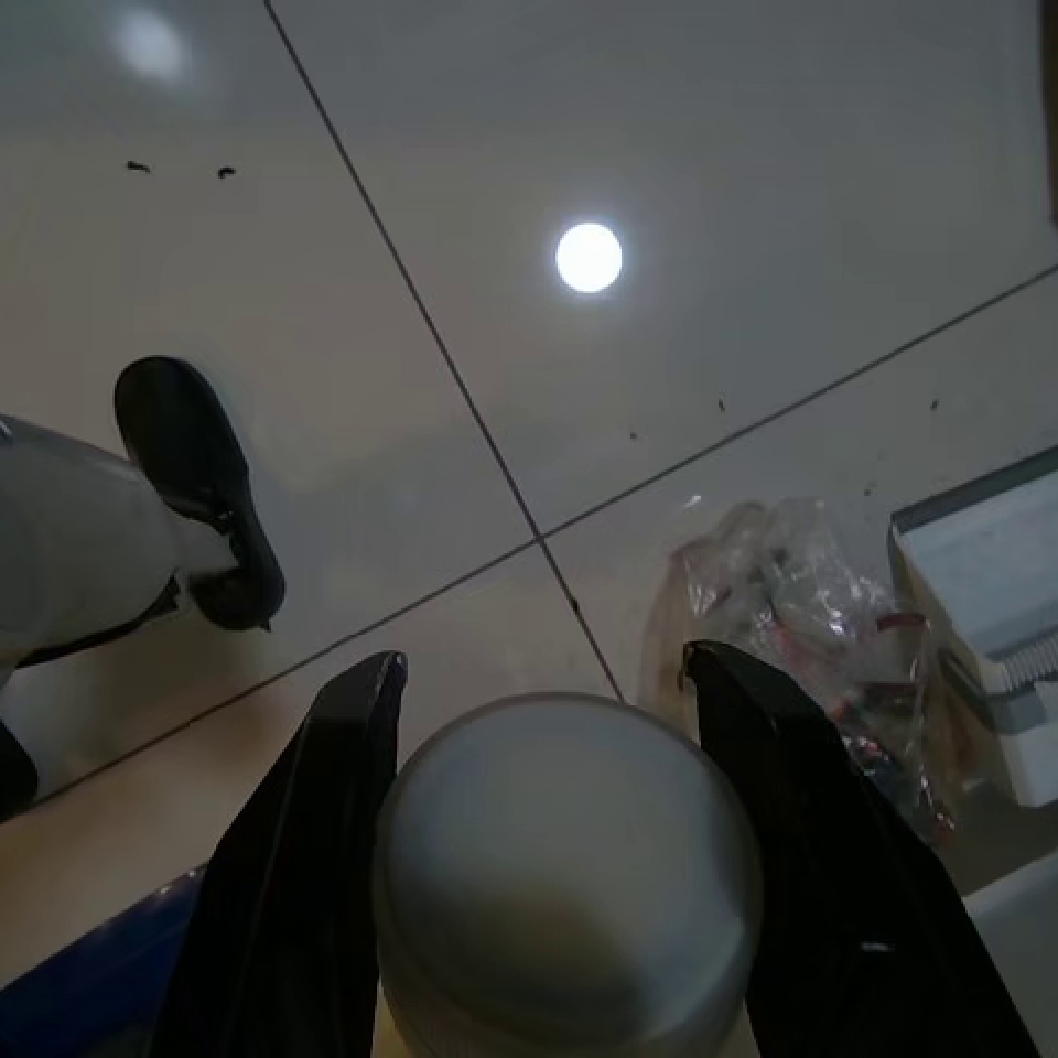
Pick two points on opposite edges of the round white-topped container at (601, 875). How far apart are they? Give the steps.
Physical size ≈ 3.6 cm
Endpoints: (373, 875), (761, 875)
Apparent size = 761 - 373 = 388 px
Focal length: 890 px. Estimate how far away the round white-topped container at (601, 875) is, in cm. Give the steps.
Depth = focal length · physical size / apparent size = 890 · 3.6 / 388 = 8.3 cm
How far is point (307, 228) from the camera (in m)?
0.569
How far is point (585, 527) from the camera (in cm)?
59.1
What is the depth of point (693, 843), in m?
0.081
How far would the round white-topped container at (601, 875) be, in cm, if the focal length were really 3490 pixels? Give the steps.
Depth = focal length · physical size / apparent size = 3490 · 3.6 / 388 = 32.4 cm
